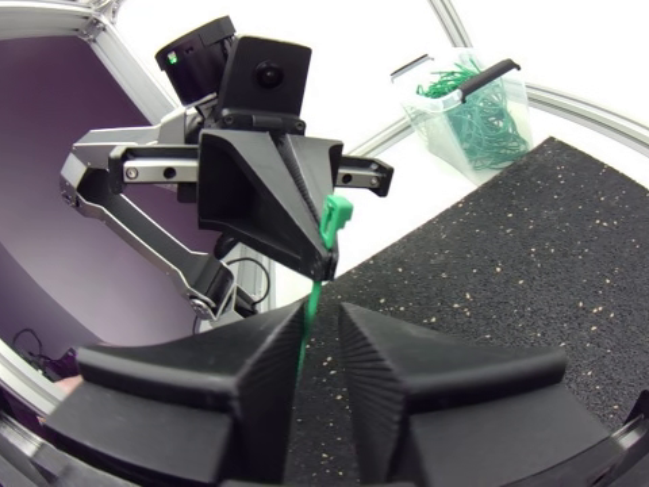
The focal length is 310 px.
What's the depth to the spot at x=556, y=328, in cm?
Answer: 23.6 cm
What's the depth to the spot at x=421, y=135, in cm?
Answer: 59.6 cm
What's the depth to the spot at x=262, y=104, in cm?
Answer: 15.7 cm
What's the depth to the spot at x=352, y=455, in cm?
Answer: 27.5 cm
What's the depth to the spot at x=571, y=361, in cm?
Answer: 20.4 cm
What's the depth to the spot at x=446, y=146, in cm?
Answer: 48.1 cm
